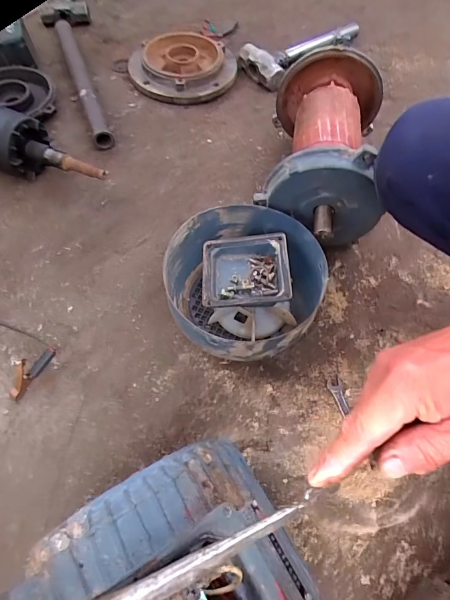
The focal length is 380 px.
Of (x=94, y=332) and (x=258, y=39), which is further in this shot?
(x=258, y=39)

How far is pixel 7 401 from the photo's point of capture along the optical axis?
0.508m

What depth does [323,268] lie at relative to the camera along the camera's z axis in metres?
0.515

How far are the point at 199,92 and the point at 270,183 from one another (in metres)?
0.401

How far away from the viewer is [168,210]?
68.2cm

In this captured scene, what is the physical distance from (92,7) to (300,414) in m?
1.173

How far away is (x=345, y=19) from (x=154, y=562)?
115.3 centimetres

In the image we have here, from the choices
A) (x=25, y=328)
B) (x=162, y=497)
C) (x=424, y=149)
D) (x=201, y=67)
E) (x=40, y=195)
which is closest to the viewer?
(x=162, y=497)

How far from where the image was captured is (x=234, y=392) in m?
0.524

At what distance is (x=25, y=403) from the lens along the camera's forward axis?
1.668 feet

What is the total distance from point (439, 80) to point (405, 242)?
0.442 m

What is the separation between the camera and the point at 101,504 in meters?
0.280

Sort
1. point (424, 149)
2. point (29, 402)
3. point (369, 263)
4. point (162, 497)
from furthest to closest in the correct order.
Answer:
1. point (369, 263)
2. point (29, 402)
3. point (424, 149)
4. point (162, 497)

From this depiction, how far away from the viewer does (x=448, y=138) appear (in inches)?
13.69

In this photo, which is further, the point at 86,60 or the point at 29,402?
the point at 86,60

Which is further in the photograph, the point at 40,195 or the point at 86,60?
the point at 86,60

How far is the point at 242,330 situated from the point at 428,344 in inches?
13.62

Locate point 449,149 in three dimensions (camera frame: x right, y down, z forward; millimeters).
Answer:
(207, -138, 348)

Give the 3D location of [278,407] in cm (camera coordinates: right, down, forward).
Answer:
(7.2, 14.6, 51.3)

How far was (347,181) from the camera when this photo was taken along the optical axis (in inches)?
20.20

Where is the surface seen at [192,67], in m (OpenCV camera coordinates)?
(-0.072, -0.515, 0.840)

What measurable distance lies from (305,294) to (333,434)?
20.2 cm

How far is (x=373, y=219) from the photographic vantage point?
0.554 metres
